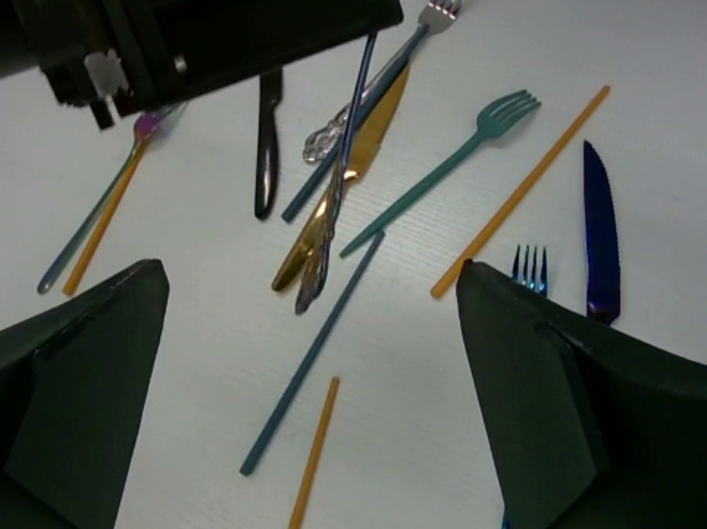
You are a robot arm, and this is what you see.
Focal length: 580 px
### In a left-right mirrored copy of the photo, which side of the black knife at <265, 155> is the silver fork at <441, 11> on, left or right?
(a) left
(b) right
(a) left

### In the camera's view, which way, left or right, should the silver fork at <441, 11> be pushed to move it away from the gripper?
(a) left
(b) right
(b) right

